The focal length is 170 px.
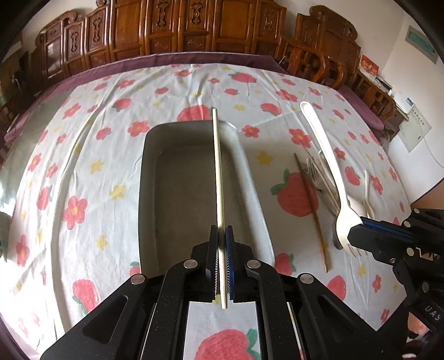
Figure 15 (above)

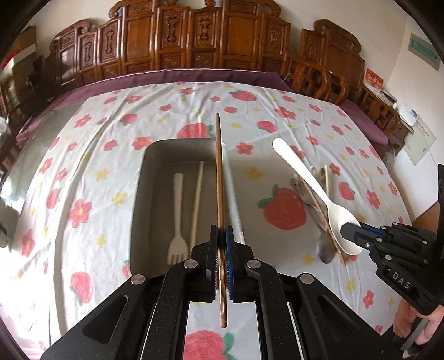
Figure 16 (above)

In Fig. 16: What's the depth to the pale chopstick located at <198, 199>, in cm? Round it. Approx. 25 centimetres.
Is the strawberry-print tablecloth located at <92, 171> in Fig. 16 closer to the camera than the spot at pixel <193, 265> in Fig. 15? Nope.
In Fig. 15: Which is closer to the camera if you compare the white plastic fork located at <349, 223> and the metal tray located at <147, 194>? The white plastic fork.
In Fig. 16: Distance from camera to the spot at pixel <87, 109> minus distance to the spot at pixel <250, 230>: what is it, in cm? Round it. Approx. 17 centimetres.
